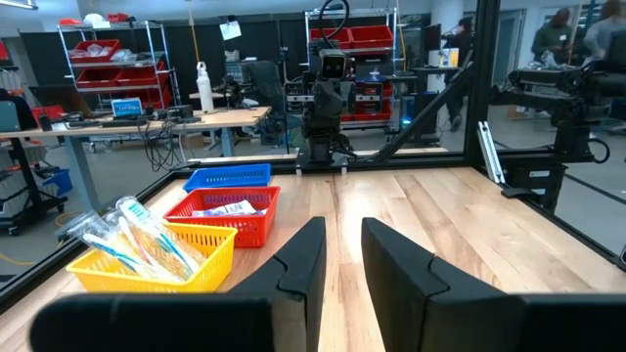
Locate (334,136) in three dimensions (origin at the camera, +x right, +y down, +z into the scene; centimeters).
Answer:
(4.3, -10.0, 74.3)

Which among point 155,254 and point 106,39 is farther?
point 106,39

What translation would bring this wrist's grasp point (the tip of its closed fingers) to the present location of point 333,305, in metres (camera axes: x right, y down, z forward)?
(0.009, 0.118, 0.234)

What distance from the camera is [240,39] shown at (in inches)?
159.58

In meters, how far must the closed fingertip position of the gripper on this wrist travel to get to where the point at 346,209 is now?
0.457

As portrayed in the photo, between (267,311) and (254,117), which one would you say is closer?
(267,311)

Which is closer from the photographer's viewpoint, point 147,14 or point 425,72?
point 425,72

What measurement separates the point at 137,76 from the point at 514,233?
4954mm

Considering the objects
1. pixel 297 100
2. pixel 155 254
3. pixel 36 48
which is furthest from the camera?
pixel 36 48

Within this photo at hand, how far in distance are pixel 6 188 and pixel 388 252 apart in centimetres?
321.7

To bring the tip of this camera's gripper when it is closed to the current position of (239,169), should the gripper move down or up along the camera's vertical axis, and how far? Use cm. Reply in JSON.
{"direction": "up", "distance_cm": 3.8}

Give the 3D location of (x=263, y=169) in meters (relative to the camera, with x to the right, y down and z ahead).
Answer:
(-0.106, -0.019, 0.647)

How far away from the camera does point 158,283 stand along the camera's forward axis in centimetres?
30.6

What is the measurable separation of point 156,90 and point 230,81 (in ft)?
7.613

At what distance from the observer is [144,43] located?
4147mm

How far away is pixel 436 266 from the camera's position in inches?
2.71

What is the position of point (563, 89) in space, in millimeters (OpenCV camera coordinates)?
(557, -201, 703)

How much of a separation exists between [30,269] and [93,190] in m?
2.647

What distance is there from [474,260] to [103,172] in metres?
3.928

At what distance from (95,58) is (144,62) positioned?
660 mm

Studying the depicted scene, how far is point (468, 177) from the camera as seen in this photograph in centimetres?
68.5

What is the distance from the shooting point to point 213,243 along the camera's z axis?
16.19 inches

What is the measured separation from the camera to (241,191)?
538mm

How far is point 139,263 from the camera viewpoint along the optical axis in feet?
1.158

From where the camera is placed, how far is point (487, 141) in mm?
691

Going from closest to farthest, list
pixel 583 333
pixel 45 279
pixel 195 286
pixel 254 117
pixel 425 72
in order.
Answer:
pixel 583 333
pixel 195 286
pixel 45 279
pixel 254 117
pixel 425 72

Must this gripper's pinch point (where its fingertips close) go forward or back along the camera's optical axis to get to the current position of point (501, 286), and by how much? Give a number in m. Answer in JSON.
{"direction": "forward", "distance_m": 0.247}
